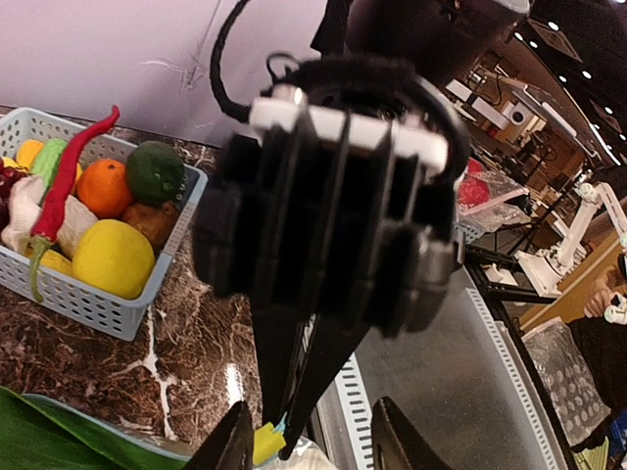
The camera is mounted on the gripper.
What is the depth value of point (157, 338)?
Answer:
Approximately 30.4 centimetres.
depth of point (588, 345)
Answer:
64.4 centimetres, roughly.
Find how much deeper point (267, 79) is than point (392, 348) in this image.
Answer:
Depth difference is 17.0 centimetres.
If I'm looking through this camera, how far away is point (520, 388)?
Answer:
It's roughly 48.4 centimetres from the lens.
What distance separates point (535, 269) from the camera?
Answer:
It's 78.0 centimetres away.
